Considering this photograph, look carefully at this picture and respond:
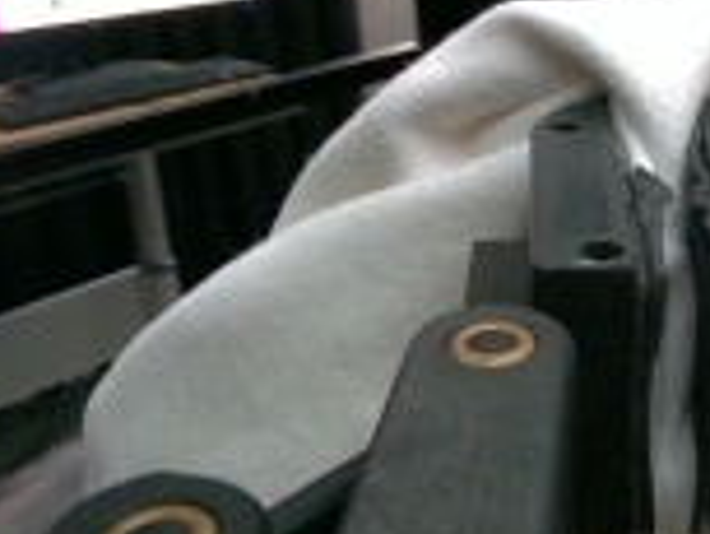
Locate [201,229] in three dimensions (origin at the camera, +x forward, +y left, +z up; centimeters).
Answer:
(258.4, 35.8, 9.7)

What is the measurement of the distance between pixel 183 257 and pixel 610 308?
2524 millimetres

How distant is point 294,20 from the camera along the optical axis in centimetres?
261.9

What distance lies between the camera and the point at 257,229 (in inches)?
106.00

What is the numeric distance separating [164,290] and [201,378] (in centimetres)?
180.0

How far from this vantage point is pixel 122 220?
7.771 ft

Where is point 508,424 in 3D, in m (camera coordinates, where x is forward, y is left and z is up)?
(0.067, -0.010, -0.010)

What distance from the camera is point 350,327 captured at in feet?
0.412

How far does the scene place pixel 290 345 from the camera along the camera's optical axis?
0.130m

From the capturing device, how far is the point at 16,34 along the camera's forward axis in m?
1.688

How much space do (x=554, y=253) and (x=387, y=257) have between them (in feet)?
0.140

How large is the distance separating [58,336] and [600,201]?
1871mm

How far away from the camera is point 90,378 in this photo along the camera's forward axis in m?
2.393

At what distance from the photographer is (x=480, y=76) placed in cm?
12.6

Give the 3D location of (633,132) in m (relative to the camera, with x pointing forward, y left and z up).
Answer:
(0.107, -0.030, 0.015)

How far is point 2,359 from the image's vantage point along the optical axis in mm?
1837
